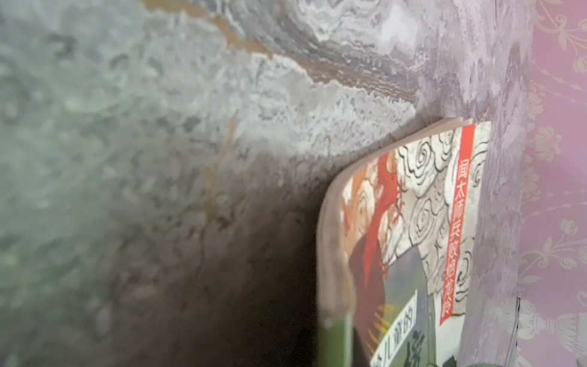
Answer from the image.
**Distance from camera: which is greater, the spot at x=177, y=155 or the spot at x=381, y=85?**
Looks like the spot at x=381, y=85.

**Distance from camera: which is greater, the spot at x=178, y=150 or the spot at x=297, y=63?**
Looks like the spot at x=297, y=63.

**Distance from camera: which is greater, the spot at x=249, y=125 or the spot at x=423, y=147?**
Looks like the spot at x=423, y=147.

